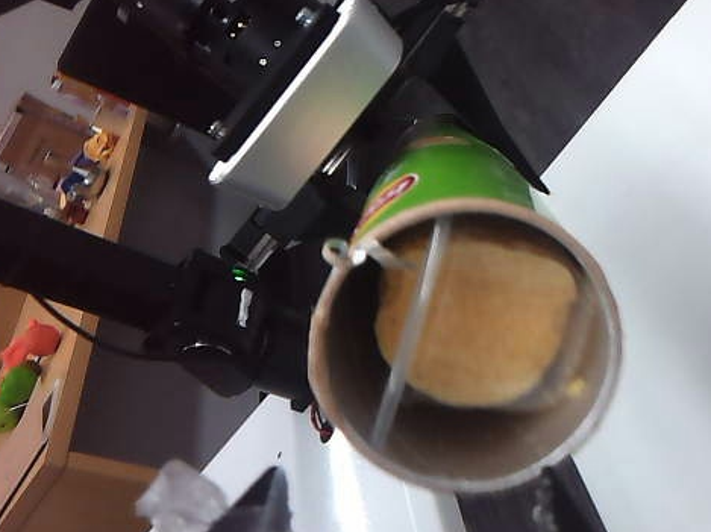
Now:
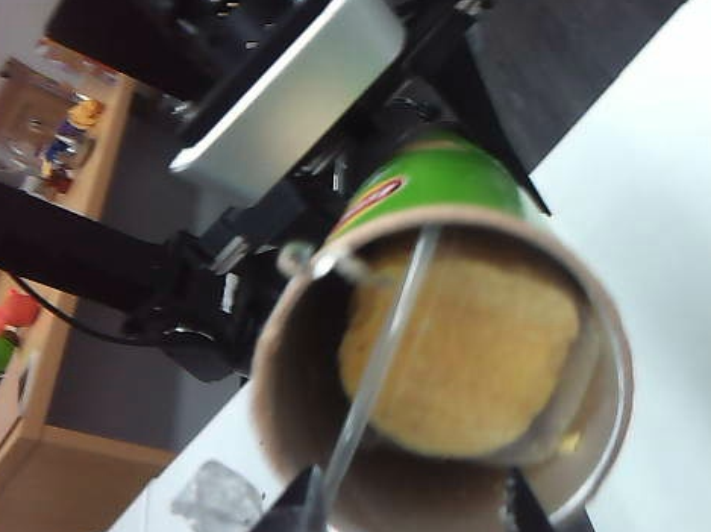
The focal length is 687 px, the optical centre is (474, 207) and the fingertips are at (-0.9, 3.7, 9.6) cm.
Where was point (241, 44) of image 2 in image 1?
[256, 61]
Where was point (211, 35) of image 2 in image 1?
[226, 53]
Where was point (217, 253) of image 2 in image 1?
[250, 251]
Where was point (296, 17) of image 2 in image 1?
[307, 38]
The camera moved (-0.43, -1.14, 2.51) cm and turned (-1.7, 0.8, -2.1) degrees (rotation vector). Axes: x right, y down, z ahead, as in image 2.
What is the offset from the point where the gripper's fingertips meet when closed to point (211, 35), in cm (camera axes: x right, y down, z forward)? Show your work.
Same point in image 1: (226, 53)
Lens distortion: small
Without the rotation = (226, 53) rotated by (1.7, -0.8, 2.1) degrees = (220, 21)
Parallax in y = 21 − 35 = -14 px
Pixels from centre = 21 − 207 = -186 px
Depth = (focal length × move down − pixels from centre × move ahead) / parallax = (687 × (-1.14) − (-186) × 2.51) / (-14) = (-783.18 − (-466.86)) / (-14) = -316.32 / (-14) = 22.6 cm
Right of the camera = (x − centre x) × depth / focal length = (211 − 474) × 22.6 / 687 = -8.7 cm
Down from the camera = (y − centre y) × depth / focal length = (35 − 207) × 22.6 / 687 = -5.7 cm
Offset = (right, down, depth) − fingertips = (-8.7, -5.7, 22.6) − (-0.9, 3.7, 9.6) = (-7.8, -9.4, 13.0) cm
Between the fingers? no
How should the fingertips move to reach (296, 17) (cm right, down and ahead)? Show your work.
Same point in image 1: (307, 38)
Lens distortion: small
Without the rotation = (307, 38) rotated by (1.7, -0.8, 2.1) degrees = (302, 9)
Parallax in y = 9 − 17 = -8 px, too small to triangulate
Estimated depth ≈ 18.7 cm
Right of the camera = (x − centre x) × depth / focal length = (296 − 474) × 18.7 / 687 = -4.8 cm
Down from the camera = (y − centre y) × depth / focal length = (17 − 207) × 18.7 / 687 = -5.2 cm
Offset = (right, down, depth) − fingertips = (-4.8, -5.2, 18.7) − (-0.9, 3.7, 9.6) = (-3.9, -8.9, 9.1) cm
Between the fingers? no
